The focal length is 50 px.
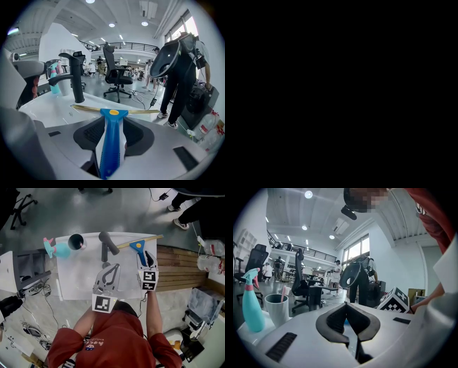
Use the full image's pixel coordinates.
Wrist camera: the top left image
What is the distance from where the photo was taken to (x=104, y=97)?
1.269 m

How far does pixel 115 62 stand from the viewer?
20.358ft

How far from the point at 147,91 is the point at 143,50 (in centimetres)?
509.7

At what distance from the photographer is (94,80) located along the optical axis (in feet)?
8.703

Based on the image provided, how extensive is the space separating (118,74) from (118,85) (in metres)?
0.446

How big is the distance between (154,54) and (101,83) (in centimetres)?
602.4

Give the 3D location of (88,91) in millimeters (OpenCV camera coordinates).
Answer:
(-726, 46, 1452)

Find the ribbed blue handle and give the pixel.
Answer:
(110,140)

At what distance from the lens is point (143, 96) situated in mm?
1466

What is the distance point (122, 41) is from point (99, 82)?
5960mm

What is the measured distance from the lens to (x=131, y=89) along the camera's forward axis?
1889mm

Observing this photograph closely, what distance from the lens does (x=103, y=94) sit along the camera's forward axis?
141.4 cm

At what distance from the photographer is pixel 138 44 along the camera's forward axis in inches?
170.76

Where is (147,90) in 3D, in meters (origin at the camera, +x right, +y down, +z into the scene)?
(1.452, -0.022, 2.055)

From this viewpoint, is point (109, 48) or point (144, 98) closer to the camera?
point (109, 48)

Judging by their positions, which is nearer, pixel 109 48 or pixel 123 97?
pixel 109 48

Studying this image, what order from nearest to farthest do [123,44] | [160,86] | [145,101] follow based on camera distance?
[145,101]
[160,86]
[123,44]

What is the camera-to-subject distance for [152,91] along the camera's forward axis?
6.270 feet
